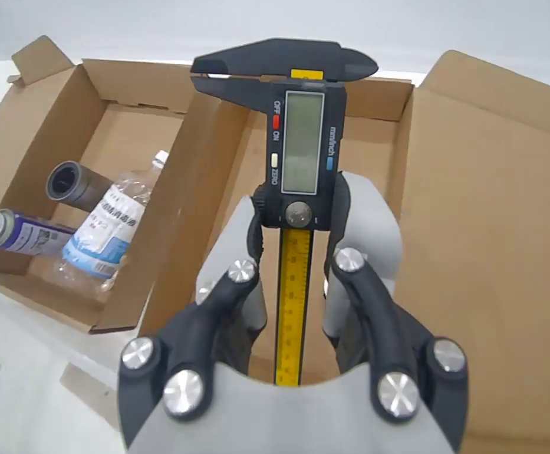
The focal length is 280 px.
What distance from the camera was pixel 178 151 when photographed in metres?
0.32

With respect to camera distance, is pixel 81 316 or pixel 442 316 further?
pixel 81 316

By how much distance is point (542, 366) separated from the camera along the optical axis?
0.22 metres

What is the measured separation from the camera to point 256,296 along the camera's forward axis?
9.1cm

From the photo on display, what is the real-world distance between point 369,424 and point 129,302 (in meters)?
0.29

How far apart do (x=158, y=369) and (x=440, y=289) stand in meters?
0.23

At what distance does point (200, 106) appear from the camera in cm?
33.0

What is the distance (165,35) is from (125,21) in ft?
1.39

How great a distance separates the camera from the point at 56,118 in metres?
0.40

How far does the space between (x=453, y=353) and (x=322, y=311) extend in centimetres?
24.0

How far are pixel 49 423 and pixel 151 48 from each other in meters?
2.02

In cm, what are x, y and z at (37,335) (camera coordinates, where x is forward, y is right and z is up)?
(37.7, -30.6, -14.0)

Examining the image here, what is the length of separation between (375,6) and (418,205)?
5.762ft

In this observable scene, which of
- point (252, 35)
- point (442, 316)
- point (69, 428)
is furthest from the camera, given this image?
point (252, 35)

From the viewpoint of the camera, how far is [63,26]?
2.06 metres

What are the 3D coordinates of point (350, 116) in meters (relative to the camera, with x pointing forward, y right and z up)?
(0.348, 0.098, 0.143)

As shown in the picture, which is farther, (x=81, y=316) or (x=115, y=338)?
(x=115, y=338)

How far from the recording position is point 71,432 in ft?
1.10

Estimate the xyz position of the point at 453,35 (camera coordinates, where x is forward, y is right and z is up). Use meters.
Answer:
(1.262, 0.907, 0.976)

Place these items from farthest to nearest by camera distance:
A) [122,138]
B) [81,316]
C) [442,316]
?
[122,138] > [81,316] > [442,316]

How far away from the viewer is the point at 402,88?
28.0cm

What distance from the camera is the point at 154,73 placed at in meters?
0.36
